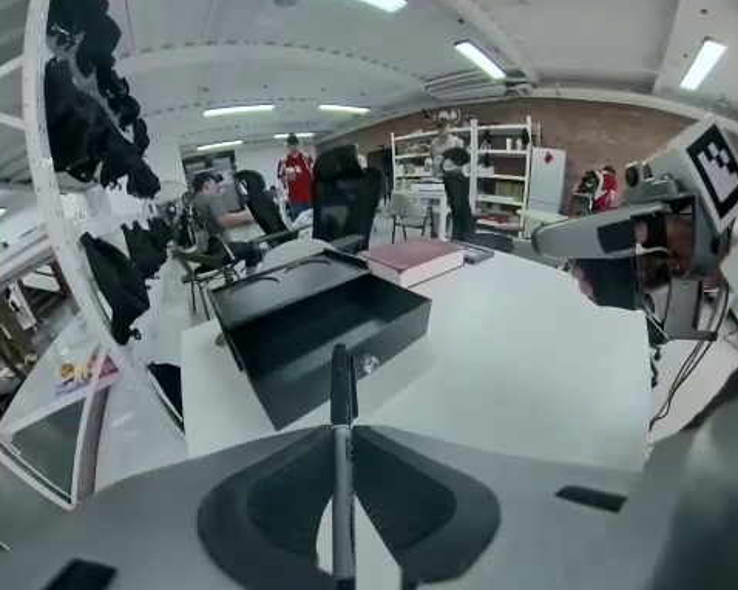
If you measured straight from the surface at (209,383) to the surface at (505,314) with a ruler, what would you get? 0.461 metres
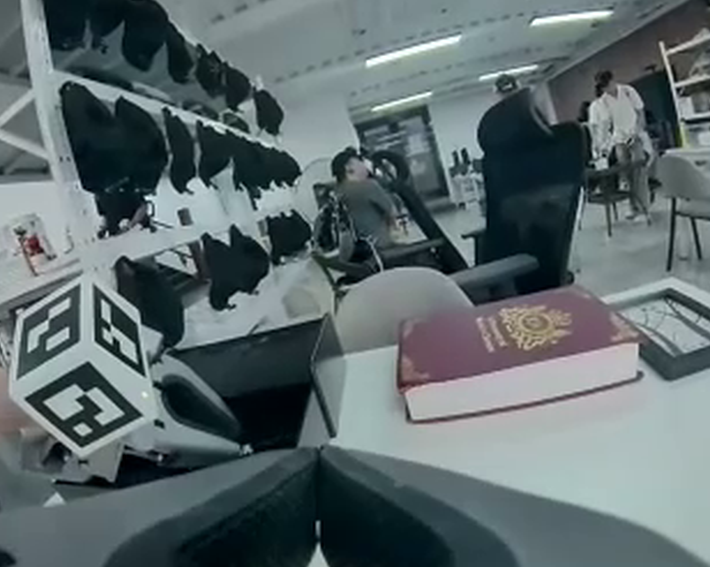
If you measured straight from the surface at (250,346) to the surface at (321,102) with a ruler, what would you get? 5.111 metres
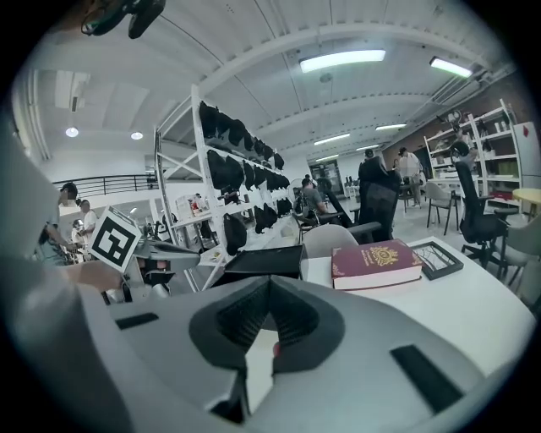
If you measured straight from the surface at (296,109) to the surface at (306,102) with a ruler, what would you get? 0.283 metres
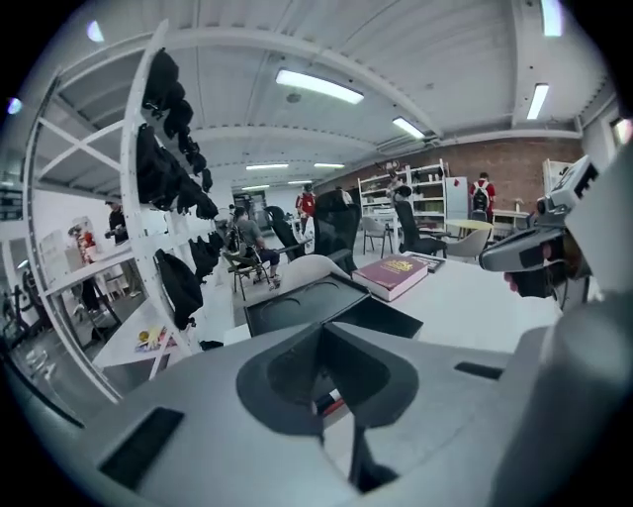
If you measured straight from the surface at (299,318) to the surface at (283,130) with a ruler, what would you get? 3.576 metres
